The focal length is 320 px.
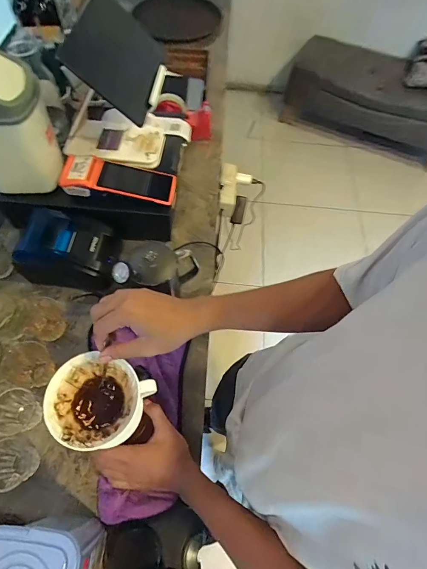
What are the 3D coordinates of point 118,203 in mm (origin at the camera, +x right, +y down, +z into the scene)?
(-190, -161, 623)

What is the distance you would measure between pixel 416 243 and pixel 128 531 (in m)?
0.529

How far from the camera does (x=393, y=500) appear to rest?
198 mm

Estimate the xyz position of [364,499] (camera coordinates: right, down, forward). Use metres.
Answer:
(0.099, 0.143, 0.220)

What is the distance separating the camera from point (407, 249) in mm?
305

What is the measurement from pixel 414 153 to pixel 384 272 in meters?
2.636

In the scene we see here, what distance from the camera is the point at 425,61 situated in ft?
6.550

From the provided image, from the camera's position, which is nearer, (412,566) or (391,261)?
(412,566)

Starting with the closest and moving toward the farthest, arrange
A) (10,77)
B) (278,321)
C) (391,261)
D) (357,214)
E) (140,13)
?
1. (391,261)
2. (278,321)
3. (10,77)
4. (140,13)
5. (357,214)

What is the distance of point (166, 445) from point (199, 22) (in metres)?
1.229

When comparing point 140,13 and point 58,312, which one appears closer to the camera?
point 58,312

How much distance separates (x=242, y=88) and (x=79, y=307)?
218.0cm

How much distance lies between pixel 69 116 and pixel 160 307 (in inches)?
21.73

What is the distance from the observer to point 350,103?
6.925ft

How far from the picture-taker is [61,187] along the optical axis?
59.8 cm

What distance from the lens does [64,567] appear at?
0.311 meters

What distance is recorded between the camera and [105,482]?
487 mm

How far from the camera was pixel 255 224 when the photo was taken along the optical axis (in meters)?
2.126

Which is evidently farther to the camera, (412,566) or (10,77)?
(10,77)

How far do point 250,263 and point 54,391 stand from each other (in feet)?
6.590

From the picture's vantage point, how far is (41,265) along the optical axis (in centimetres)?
59.2

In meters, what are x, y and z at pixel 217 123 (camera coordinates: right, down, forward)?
(0.011, -0.544, 1.077)

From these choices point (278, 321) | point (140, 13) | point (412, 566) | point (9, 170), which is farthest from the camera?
point (140, 13)
